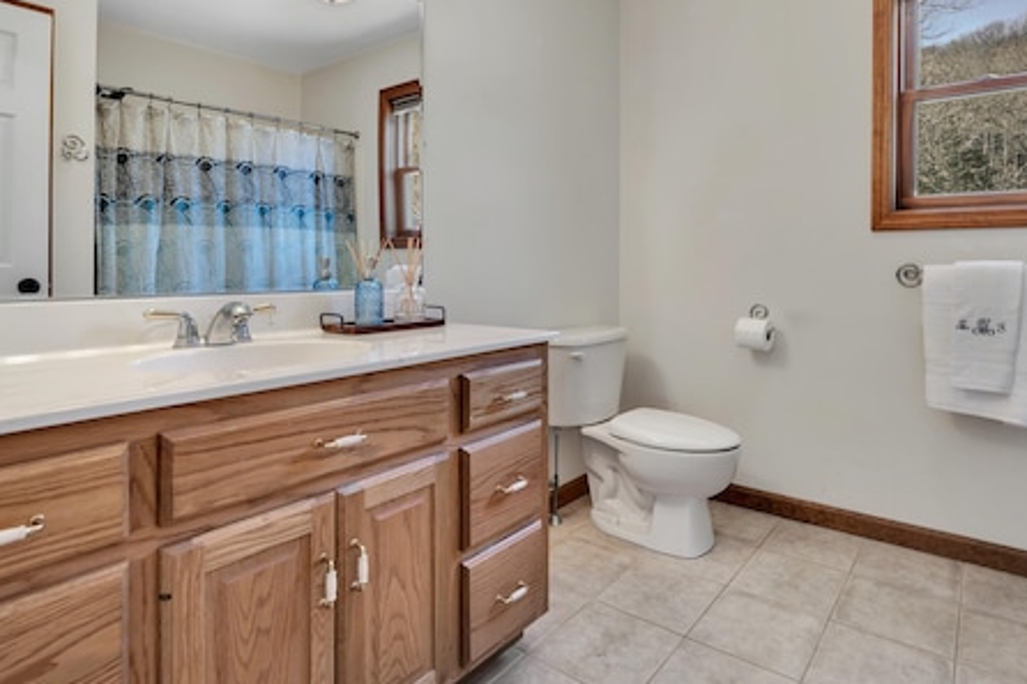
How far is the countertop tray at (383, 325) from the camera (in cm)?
155.3
